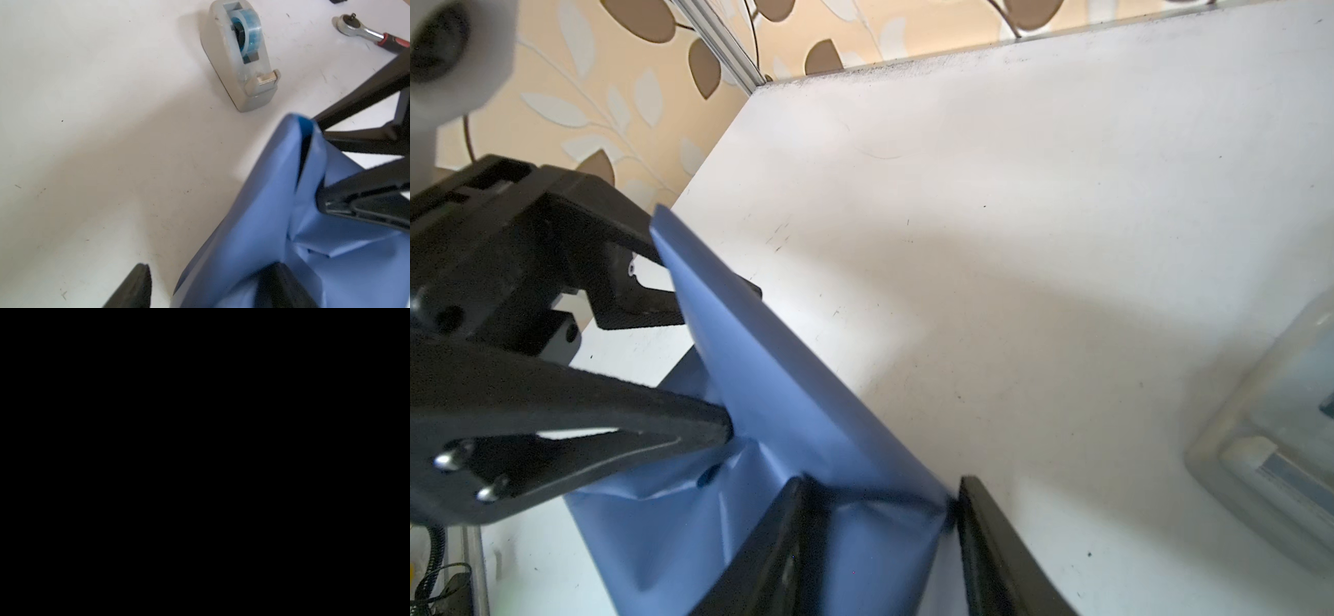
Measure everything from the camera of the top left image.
Hand cam up/down from the tool axis for the grey tape dispenser near 239,52: up
gripper advance needed to reach the grey tape dispenser near 239,52: 0.21 m
the grey tape dispenser near 239,52 horizontal side vs hand: right
